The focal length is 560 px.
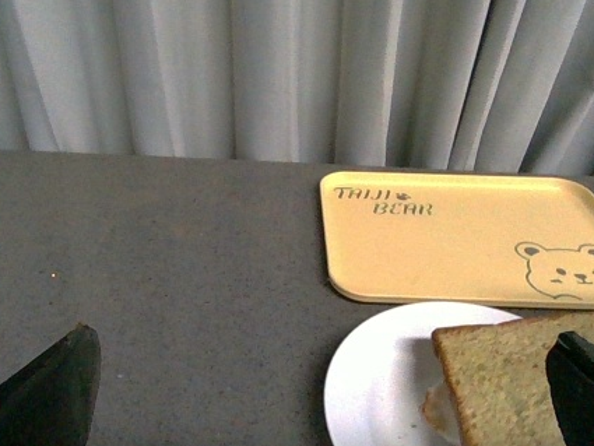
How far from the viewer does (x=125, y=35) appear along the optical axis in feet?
2.02

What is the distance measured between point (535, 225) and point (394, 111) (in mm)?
211

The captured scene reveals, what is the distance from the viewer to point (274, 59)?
62.7 cm

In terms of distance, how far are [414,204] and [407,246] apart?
86 mm

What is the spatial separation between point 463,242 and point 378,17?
0.25 m

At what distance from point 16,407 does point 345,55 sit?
0.61 meters

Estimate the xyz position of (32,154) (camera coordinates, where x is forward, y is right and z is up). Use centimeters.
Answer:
(71.4, -34.7, 9.0)

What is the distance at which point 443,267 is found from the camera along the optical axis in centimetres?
52.7

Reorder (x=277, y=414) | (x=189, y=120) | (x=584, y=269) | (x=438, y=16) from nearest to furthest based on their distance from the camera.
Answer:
1. (x=277, y=414)
2. (x=584, y=269)
3. (x=438, y=16)
4. (x=189, y=120)

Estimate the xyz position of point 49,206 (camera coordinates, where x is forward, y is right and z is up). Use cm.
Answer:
(60.2, -27.3, 1.9)

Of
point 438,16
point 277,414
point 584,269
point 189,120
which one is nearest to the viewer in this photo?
point 277,414

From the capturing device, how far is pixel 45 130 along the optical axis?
0.68 meters

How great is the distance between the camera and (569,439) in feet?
0.31

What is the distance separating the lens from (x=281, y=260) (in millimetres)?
530

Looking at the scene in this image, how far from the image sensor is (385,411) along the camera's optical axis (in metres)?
0.37

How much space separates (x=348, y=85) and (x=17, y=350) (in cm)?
44.7

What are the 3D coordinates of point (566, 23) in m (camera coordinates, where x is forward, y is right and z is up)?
(0.597, 0.282, 0.209)

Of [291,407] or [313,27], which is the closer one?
[291,407]

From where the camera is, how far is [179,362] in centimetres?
41.0

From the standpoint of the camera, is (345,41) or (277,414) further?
(345,41)

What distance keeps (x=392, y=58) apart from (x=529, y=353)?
0.38 metres

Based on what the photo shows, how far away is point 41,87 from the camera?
2.090 feet

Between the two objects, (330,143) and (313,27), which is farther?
(330,143)
